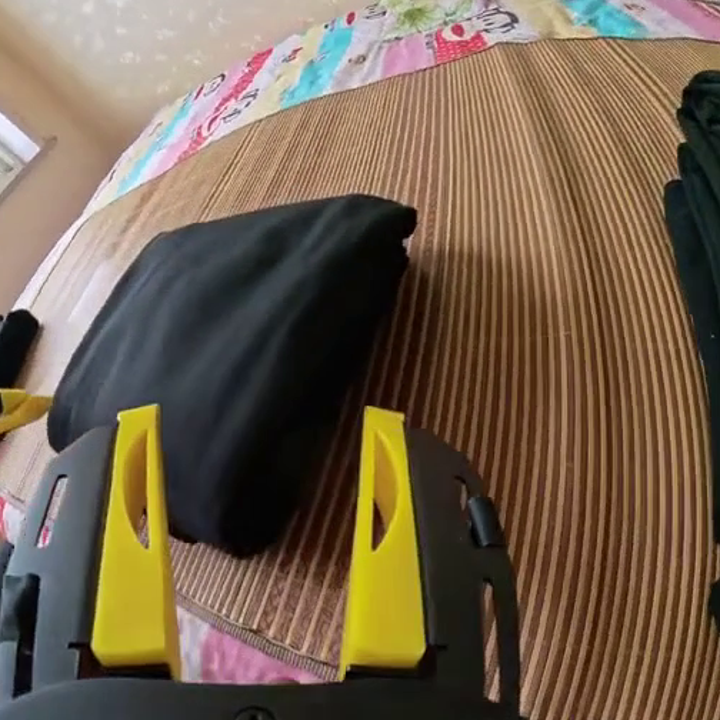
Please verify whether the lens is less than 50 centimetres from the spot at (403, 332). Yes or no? Yes.
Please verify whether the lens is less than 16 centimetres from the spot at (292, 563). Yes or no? No.
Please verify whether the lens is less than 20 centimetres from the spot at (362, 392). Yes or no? No.
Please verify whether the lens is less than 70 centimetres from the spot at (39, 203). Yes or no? No.
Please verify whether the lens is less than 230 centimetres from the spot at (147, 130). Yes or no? Yes.
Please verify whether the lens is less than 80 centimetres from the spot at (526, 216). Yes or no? Yes.
